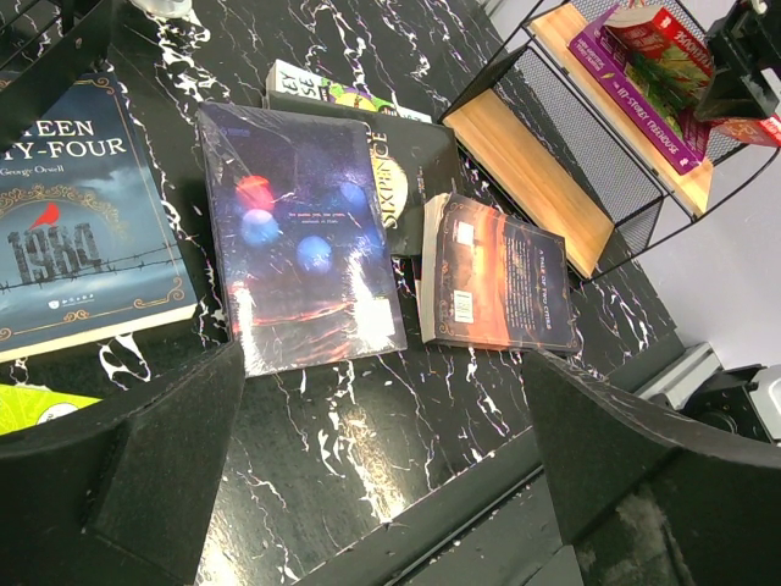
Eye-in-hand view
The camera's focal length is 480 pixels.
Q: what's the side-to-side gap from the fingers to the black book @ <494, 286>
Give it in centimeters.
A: 10.8 cm to the right.
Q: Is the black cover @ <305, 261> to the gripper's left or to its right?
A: My answer: left.
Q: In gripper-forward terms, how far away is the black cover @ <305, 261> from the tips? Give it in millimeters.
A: About 187 mm along the axis.
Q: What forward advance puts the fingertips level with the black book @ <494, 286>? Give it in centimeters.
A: 25.2 cm or so.
